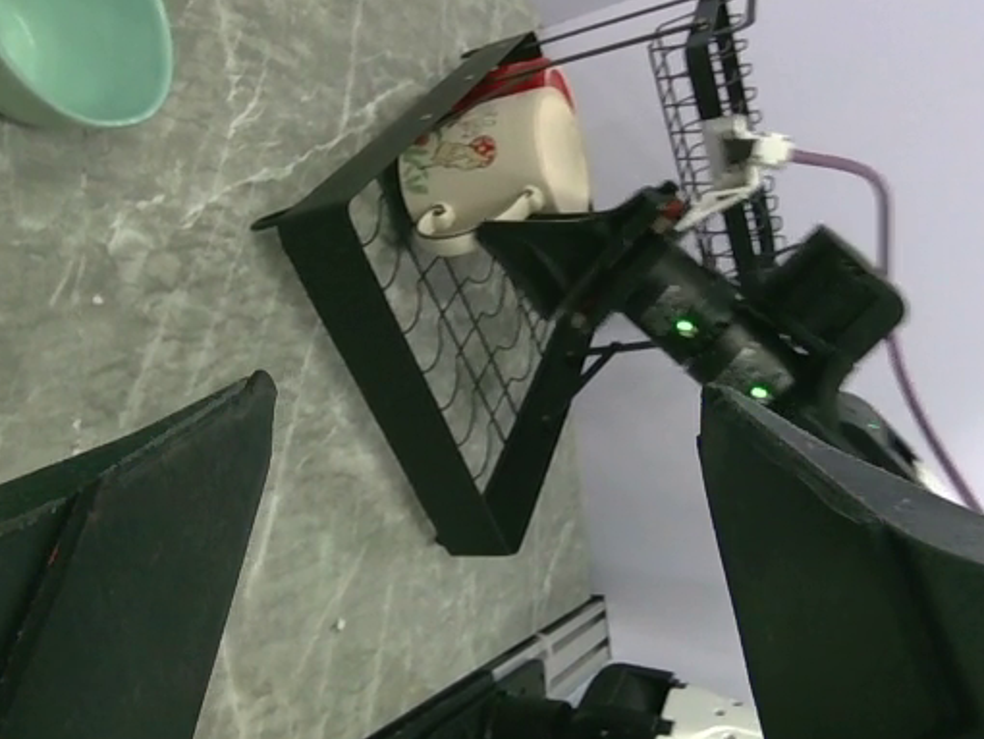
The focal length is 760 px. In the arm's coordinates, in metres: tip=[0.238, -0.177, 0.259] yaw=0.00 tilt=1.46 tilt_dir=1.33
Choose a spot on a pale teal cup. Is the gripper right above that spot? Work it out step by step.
Pale teal cup: pixel (51, 26)
Spot straight below the gripper: left of the image
Offset right in the image ≈ 0.008 m
Offset up in the image ≈ 0.201 m
Image right, in the arm's axes = (cos(yaw), sin(yaw)) = (cos(0.00), sin(0.00)) = (1.000, 0.000)
Image up, in the arm's axes = (-sin(yaw), cos(yaw)) = (0.000, 1.000)
Move = offset right * image right + offset up * image up = 0.008 * (1.000, 0.000) + 0.201 * (0.000, 1.000) = (0.008, 0.201) m
Goal = tip + move = (0.238, -0.177) + (0.008, 0.201) = (0.246, 0.024) m
Distance to move = sqrt(0.008^2 + 0.201^2) = 0.201 m
Lined up (within 0.02 m)? 0.201 >= 0.02, so no
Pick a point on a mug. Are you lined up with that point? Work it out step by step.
Mug: pixel (506, 161)
Spot straight below the gripper: left of the image
Offset right in the image ≈ 0.253 m
Offset up in the image ≈ 0.257 m
Image right, in the arm's axes = (cos(yaw), sin(yaw)) = (cos(0.00), sin(0.00)) = (1.000, 0.000)
Image up, in the arm's axes = (-sin(yaw), cos(yaw)) = (0.000, 1.000)
Move = offset right * image right + offset up * image up = 0.253 * (1.000, 0.000) + 0.257 * (0.000, 1.000) = (0.253, 0.257) m
Goal = tip + move = (0.238, -0.177) + (0.253, 0.257) = (0.491, 0.080) m
Distance to move = sqrt(0.253^2 + 0.257^2) = 0.361 m
Lined up (within 0.02 m)? 0.361 >= 0.02, so no
